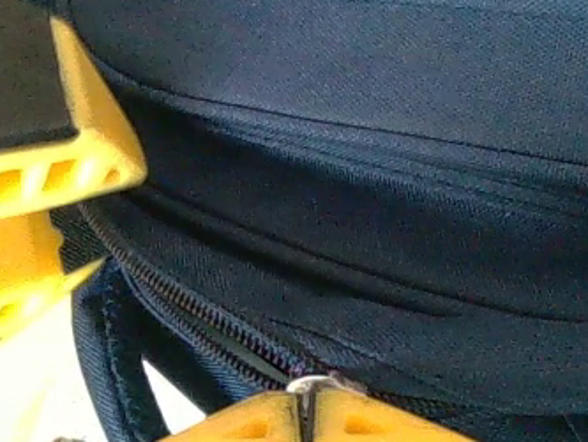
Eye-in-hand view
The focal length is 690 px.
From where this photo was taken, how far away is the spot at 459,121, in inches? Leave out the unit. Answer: 6.0
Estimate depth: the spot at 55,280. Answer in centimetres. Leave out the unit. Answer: 17.7
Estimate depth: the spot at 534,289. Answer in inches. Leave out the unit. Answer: 5.8
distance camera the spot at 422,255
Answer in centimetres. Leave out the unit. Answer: 15.7
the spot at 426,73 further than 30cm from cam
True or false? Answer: false
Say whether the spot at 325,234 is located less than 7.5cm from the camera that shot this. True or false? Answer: false
